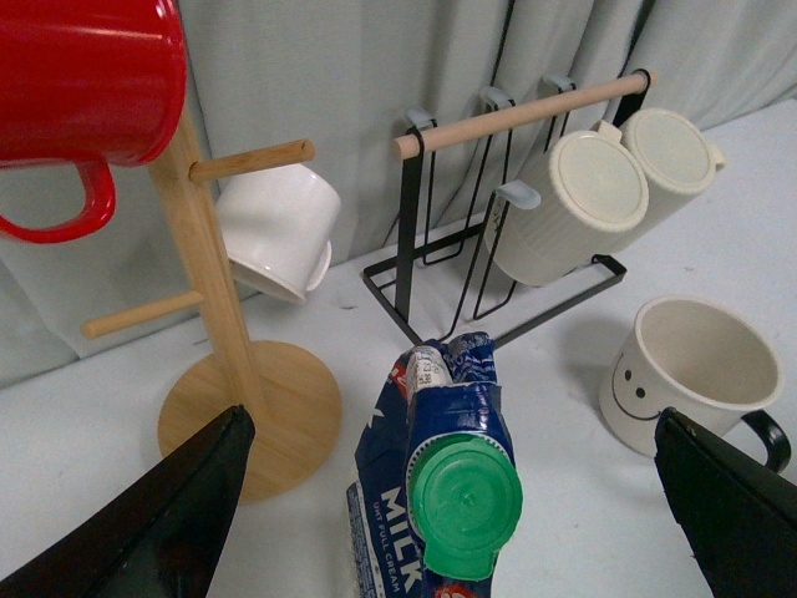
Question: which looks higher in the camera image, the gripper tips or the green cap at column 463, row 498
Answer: the gripper tips

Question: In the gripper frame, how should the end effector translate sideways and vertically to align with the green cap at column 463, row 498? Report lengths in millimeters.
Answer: 8 millimeters right, then 39 millimeters down

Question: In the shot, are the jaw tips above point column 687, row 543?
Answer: yes

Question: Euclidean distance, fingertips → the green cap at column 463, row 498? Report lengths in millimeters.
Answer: approximately 40 millimeters

